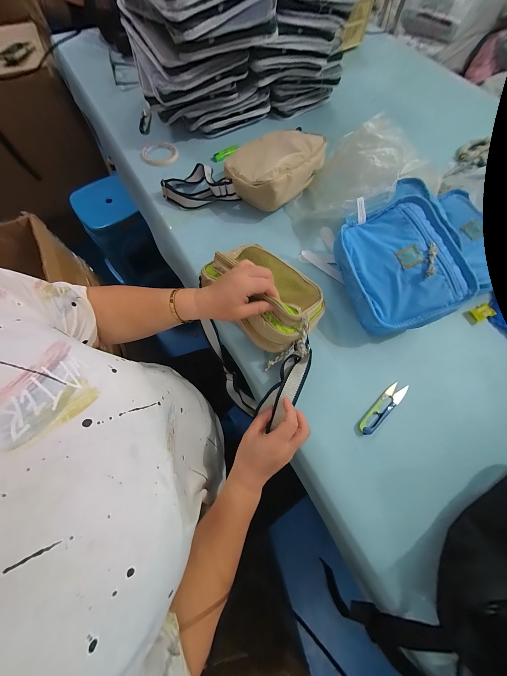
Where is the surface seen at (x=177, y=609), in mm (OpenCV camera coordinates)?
(-89, 320, 254)

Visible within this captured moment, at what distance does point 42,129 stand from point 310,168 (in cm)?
115.4

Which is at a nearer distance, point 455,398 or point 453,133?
point 455,398

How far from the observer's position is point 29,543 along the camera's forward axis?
0.14 meters

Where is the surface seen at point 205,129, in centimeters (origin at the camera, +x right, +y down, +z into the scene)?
(-13.5, -58.8, 60.8)

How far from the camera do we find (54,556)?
0.14 metres

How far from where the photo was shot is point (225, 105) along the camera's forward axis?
581mm

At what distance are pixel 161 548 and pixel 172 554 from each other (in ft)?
0.05

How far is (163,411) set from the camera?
25.0 centimetres

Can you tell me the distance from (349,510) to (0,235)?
3.095ft

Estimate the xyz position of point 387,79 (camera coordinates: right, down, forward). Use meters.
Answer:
(0.532, -1.030, 0.858)

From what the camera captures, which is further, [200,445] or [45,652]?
[200,445]

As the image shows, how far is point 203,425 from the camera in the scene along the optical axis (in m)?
0.39

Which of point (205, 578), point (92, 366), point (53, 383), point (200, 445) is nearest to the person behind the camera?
point (53, 383)

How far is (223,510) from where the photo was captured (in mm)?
306

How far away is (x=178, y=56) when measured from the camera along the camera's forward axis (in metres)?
0.46

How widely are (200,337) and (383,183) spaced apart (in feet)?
3.06

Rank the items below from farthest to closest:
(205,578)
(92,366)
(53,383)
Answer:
(205,578), (92,366), (53,383)

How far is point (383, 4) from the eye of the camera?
136.9 cm

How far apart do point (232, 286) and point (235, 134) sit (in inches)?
25.20

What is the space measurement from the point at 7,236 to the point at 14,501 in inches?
27.82

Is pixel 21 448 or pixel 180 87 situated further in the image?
pixel 180 87

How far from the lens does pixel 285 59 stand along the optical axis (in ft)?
1.79
